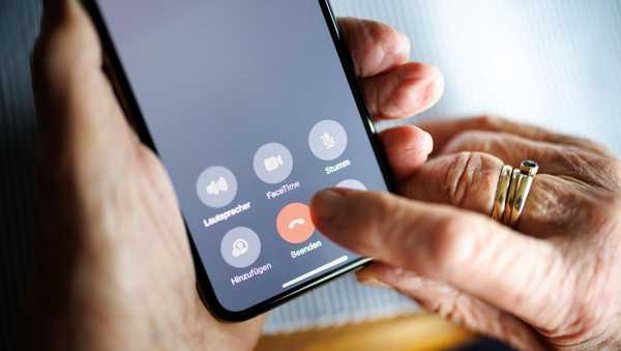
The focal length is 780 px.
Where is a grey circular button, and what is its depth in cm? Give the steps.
Position in the image: (216, 186)
Endpoints: (215, 207), (218, 166)
Size in the image = √((218 - 215)² + (207 - 166)²) = 41 px
Real size ≈ 1.2 cm
Depth = focal length · real size / size in the image = 780 · 1.2 / 41 = 22.8 cm
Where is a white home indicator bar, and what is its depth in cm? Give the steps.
Position in the image: (316, 271)
Endpoints: (283, 287), (348, 257)
Size in the image = √((348 - 283)² + (287 - 257)²) = 72 px
Real size ≈ 2.2 cm
Depth = focal length · real size / size in the image = 780 · 2.2 / 72 = 23.8 cm
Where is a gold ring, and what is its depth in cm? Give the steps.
Position in the image: (513, 192)
Endpoints: (502, 222), (526, 161)
Size in the image = √((526 - 502)² + (222 - 161)²) = 66 px
Real size ≈ 2.0 cm
Depth = focal length · real size / size in the image = 780 · 2.0 / 66 = 23.6 cm
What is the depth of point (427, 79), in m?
0.238
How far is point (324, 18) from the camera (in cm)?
23.5
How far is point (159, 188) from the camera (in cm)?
20.7
